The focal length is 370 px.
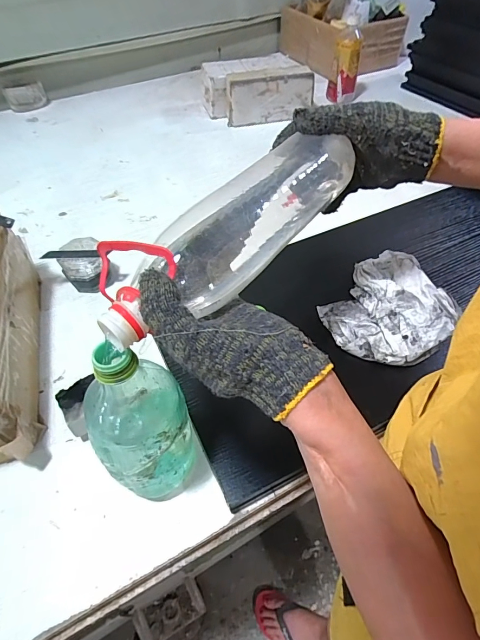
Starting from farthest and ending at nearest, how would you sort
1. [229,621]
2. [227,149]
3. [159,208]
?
[229,621] → [227,149] → [159,208]

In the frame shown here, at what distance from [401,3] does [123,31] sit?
2.514ft

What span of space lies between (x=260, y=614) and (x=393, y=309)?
99.6 centimetres

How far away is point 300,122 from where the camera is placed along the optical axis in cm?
33.4

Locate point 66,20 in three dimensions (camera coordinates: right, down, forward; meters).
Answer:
(-0.458, -0.793, 0.983)

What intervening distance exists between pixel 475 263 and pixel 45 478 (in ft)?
2.131

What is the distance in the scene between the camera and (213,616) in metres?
1.037

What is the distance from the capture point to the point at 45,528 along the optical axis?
38.0cm

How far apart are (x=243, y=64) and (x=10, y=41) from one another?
63.0cm

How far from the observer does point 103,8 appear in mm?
990

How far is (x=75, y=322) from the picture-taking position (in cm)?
54.7

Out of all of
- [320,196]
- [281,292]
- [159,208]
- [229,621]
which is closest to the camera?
[320,196]

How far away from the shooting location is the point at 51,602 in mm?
341

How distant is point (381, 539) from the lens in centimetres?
20.4

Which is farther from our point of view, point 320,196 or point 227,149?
point 227,149

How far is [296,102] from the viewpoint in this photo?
87.6cm

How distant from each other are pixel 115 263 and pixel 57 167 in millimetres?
383

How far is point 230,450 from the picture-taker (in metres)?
0.404

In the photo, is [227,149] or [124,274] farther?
[227,149]

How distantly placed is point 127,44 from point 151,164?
494 mm

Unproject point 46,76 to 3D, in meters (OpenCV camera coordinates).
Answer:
(-0.533, -0.674, 1.026)

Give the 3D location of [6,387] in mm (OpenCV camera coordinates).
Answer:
(-247, 72, 394)

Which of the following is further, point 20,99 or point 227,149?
point 20,99
